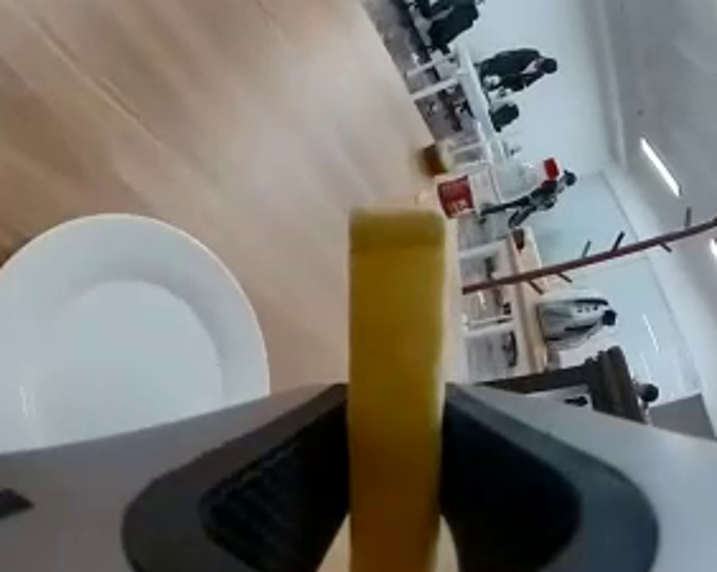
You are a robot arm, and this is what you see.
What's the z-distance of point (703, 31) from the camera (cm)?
Roughly 287.3 centimeters from the viewpoint.
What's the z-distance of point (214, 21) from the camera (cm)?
Roughly 24.8 centimeters from the viewpoint.
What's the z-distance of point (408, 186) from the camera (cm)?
Roughly 58.9 centimeters from the viewpoint.
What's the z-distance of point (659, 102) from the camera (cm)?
Roughly 478.3 centimeters from the viewpoint.
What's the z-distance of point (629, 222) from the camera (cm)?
Roughly 523.7 centimeters from the viewpoint.
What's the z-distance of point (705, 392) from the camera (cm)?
Roughly 375.6 centimeters from the viewpoint.
